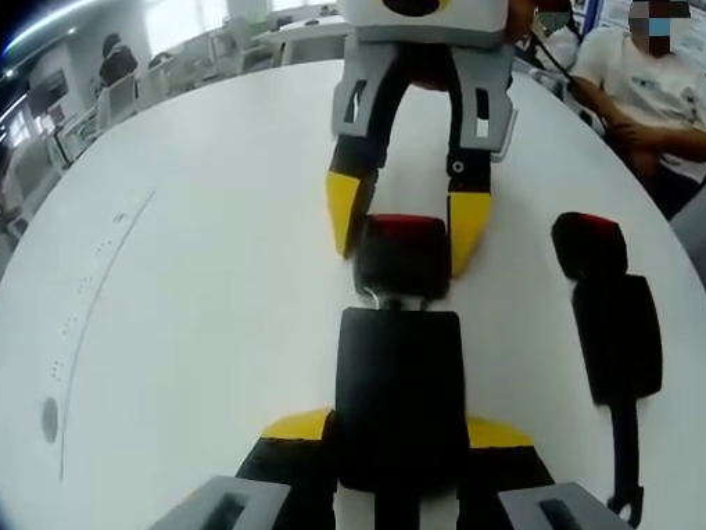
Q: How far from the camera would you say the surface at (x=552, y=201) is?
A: The camera is 20.1 cm from the surface at (x=552, y=201).
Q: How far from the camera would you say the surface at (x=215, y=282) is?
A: The camera is 17.9 cm from the surface at (x=215, y=282).
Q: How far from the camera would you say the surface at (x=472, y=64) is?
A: The camera is 11.9 cm from the surface at (x=472, y=64).
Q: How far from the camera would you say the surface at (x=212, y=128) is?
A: The camera is 34.6 cm from the surface at (x=212, y=128).
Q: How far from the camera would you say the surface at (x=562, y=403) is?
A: The camera is 11.0 cm from the surface at (x=562, y=403).
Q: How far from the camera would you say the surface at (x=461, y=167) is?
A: The camera is 13.5 cm from the surface at (x=461, y=167).
